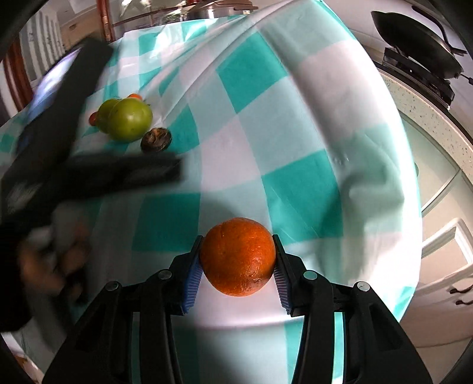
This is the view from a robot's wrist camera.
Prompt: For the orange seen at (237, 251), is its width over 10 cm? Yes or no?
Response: No

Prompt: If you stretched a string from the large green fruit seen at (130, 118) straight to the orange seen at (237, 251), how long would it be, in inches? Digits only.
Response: 8.7

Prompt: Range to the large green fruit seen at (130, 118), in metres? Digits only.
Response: 0.195

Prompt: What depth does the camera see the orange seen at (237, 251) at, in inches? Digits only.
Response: 3.6

